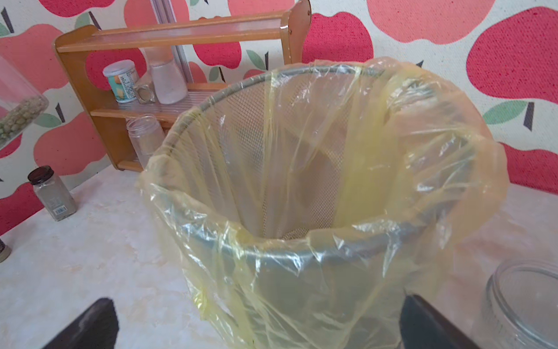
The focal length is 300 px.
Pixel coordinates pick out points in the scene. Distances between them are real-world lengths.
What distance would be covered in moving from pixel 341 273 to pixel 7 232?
2.515ft

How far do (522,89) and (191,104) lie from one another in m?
0.565

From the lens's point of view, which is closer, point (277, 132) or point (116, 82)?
point (277, 132)

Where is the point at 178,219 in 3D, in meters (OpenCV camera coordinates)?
(-0.059, 0.023, 0.170)

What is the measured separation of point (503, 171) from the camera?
0.188 m

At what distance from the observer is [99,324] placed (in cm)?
8.7

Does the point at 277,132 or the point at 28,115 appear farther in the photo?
the point at 277,132

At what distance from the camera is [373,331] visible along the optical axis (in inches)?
7.36

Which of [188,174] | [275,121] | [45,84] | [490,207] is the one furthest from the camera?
[45,84]

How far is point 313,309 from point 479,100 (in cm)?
52.1

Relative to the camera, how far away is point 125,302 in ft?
1.484

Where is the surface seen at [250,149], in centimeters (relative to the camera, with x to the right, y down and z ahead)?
(-3.4, -2.9, 34.0)

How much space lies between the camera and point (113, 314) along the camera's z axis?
0.314 feet

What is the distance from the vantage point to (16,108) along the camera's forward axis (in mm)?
194

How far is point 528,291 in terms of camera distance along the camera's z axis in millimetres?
269

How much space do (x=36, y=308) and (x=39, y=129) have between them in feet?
1.276

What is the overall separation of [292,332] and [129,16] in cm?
84.4

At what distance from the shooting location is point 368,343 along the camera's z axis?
19.2 cm

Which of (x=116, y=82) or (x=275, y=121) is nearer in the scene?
(x=275, y=121)

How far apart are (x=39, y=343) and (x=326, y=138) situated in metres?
0.486

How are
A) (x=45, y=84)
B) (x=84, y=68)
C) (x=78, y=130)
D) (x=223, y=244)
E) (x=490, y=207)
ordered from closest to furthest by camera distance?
(x=223, y=244) → (x=490, y=207) → (x=84, y=68) → (x=45, y=84) → (x=78, y=130)

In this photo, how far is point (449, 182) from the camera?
0.580 feet

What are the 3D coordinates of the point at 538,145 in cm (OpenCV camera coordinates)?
(42.0, -4.8, 51.9)
